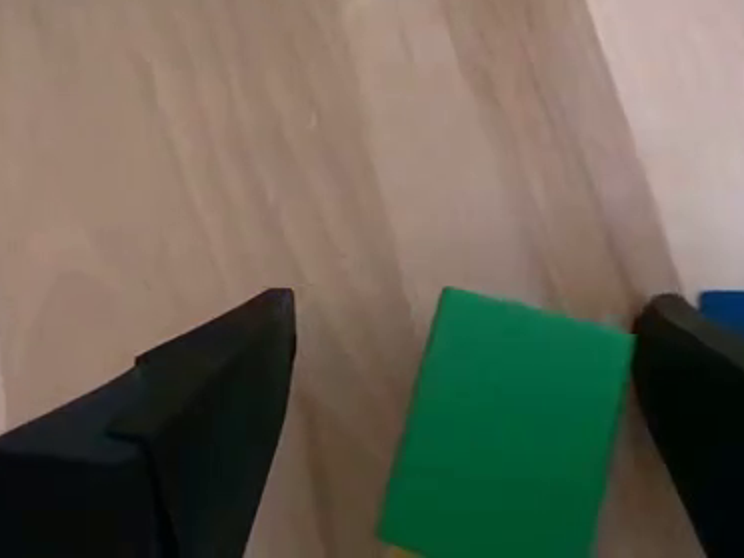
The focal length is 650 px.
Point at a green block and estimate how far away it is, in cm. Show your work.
Location: (505, 419)
Edge pixels: (408, 417), (608, 464)
Size in pixels = √((608 − 408)² + (464 − 417)²) = 205 px
Physical size ≈ 2.8 cm
Distance from the camera = focal length × physical size / size in pixels = 650 × 2.8 / 205 = 8.9 cm
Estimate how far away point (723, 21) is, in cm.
11.0
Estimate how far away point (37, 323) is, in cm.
13.6
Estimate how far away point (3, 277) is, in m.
0.14
